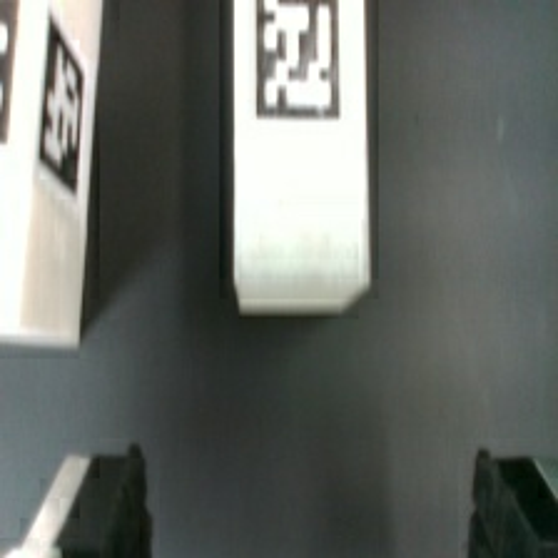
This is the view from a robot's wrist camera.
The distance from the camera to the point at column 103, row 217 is 11.5 centimetres.
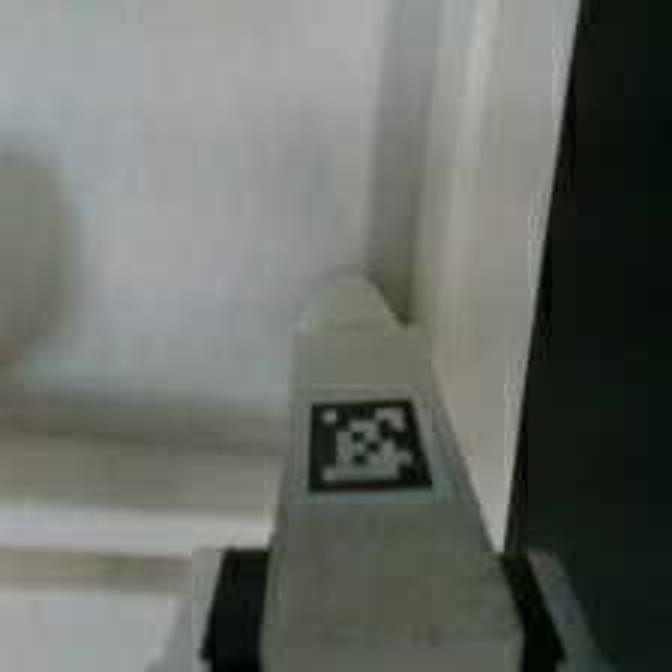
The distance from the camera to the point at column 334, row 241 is 14.1 centimetres.
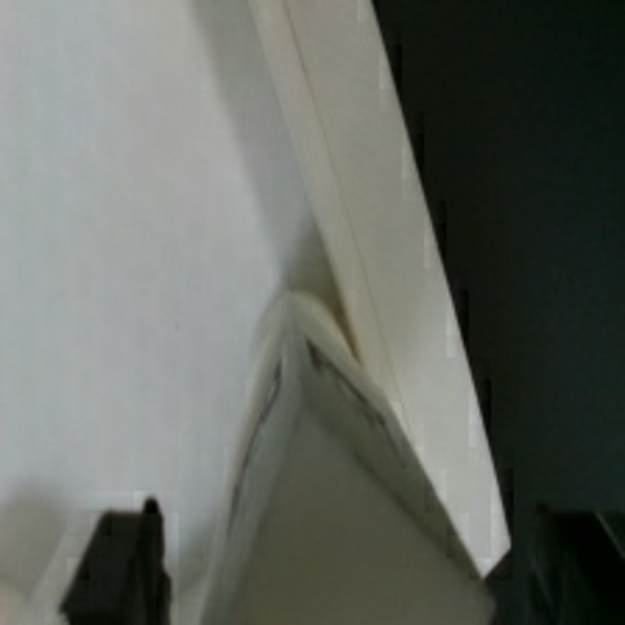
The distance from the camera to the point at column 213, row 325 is 14.2 centimetres.
